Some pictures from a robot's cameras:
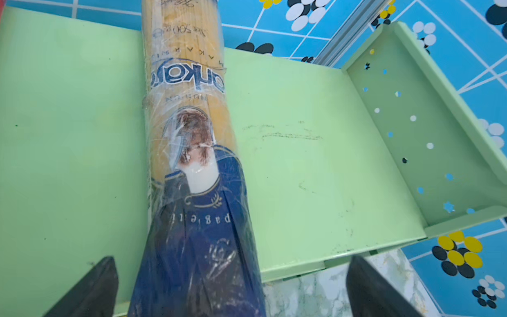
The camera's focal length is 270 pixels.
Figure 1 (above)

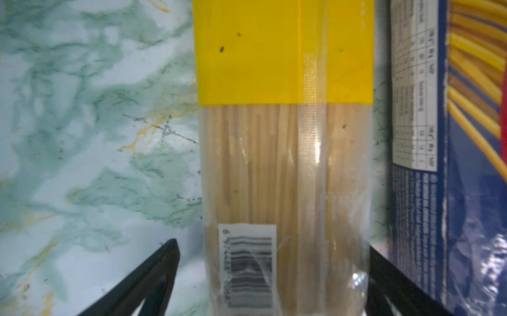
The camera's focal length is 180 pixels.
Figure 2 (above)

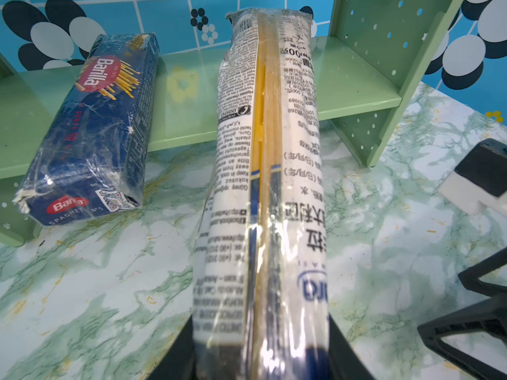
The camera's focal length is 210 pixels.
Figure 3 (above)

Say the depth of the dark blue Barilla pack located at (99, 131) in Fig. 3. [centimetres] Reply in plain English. 15.3 cm, roughly.
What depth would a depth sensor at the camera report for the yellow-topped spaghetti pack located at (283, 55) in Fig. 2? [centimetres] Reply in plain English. 7.0 cm.
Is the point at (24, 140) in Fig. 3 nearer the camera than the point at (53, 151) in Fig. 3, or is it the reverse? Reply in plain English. The point at (53, 151) in Fig. 3, it seems.
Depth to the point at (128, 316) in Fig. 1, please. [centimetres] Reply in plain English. Around 13.3 cm.
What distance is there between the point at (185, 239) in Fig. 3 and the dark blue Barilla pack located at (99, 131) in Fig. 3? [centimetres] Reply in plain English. It comes to 16.9 cm.
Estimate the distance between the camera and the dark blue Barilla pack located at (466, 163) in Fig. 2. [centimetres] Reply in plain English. Estimated at 8.0 cm.
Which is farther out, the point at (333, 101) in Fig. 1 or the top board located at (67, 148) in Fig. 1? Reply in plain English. The farther one is the point at (333, 101) in Fig. 1.
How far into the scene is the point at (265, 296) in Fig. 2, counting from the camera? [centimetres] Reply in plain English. I'd say 7.8 cm.
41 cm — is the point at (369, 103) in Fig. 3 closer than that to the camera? Yes
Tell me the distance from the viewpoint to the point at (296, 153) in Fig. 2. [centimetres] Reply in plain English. Maybe 7.3 cm.
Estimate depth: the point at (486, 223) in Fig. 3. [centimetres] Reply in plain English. Around 28.8 cm.
